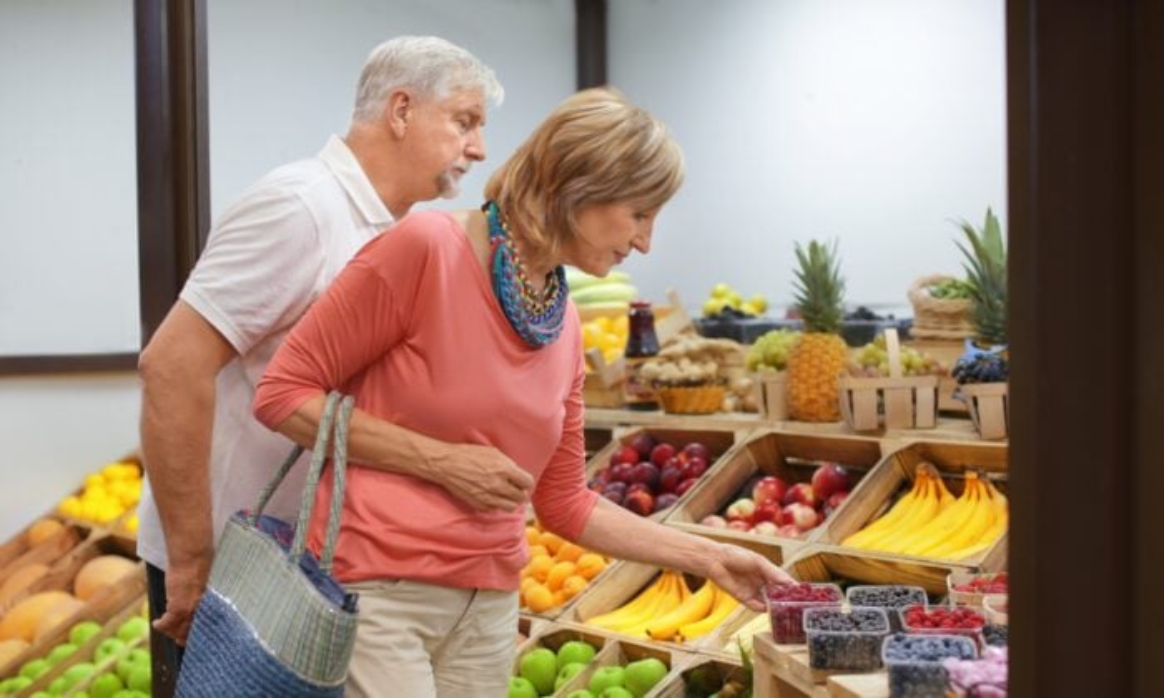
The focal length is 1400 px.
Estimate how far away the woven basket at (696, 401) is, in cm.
439.8
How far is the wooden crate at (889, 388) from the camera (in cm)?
374.8
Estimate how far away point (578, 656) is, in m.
3.418
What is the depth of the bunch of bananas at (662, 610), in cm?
359.6
